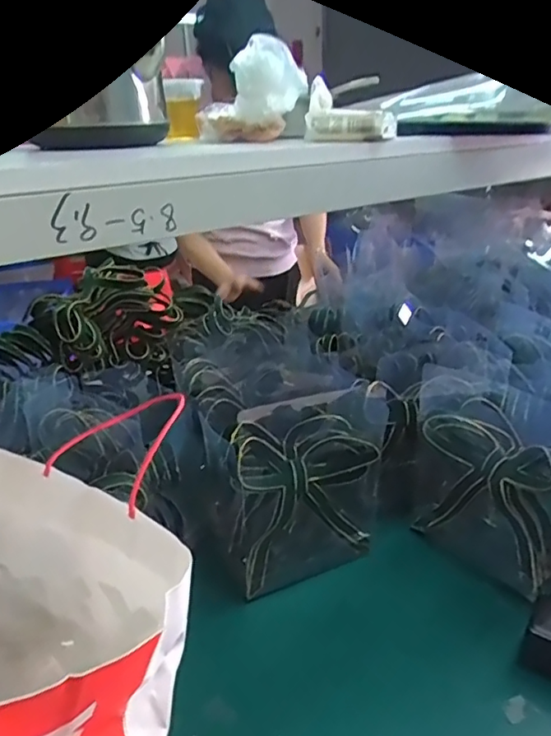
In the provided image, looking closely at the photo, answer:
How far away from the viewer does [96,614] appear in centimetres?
52.8

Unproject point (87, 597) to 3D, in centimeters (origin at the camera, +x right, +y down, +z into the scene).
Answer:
(-17.7, 21.5, 52.7)

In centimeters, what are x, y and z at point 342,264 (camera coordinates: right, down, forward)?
(19.2, -29.6, 160.4)

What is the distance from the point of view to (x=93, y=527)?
0.48m

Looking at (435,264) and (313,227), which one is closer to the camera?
(435,264)

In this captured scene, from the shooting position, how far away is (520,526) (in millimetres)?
639

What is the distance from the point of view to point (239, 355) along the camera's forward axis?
1.05 meters

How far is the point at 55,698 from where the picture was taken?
317 millimetres

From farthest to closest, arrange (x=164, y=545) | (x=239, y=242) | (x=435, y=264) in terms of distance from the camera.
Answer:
(x=239, y=242)
(x=435, y=264)
(x=164, y=545)

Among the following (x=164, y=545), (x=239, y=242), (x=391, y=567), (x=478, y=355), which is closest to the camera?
(x=164, y=545)

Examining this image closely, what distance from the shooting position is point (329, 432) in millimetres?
661

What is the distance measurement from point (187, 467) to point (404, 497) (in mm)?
287

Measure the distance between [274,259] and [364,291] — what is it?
427mm

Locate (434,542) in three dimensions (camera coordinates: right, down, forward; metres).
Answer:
(0.201, 0.221, 0.709)

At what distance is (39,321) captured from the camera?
93.3 centimetres

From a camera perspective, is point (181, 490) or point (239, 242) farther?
point (239, 242)

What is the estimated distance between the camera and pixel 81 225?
0.38m

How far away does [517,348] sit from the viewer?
92.3 centimetres

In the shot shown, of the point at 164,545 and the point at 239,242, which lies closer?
the point at 164,545

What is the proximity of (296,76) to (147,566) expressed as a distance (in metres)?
0.48

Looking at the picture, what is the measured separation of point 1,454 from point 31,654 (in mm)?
184

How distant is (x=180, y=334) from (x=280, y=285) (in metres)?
0.66

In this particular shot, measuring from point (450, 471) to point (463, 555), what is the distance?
0.12 meters
